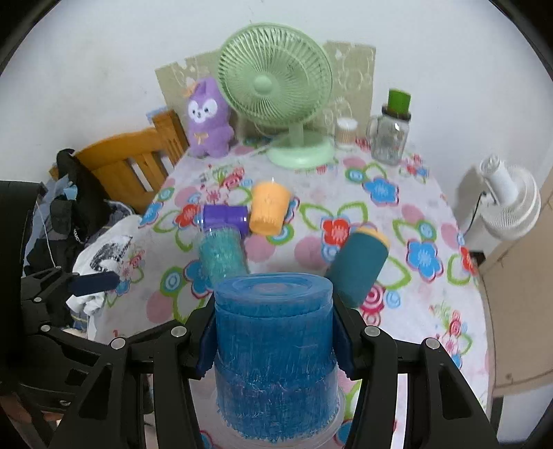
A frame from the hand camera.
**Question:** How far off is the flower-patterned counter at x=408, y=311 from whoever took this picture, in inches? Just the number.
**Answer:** 10.1

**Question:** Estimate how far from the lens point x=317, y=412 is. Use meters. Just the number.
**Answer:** 0.073

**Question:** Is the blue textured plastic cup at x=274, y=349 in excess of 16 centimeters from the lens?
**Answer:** No.

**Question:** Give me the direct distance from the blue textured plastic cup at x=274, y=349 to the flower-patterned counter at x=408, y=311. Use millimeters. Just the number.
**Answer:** 282

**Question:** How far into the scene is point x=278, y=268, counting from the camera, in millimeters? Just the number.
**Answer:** 328

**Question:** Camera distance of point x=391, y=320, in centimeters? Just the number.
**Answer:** 25.6

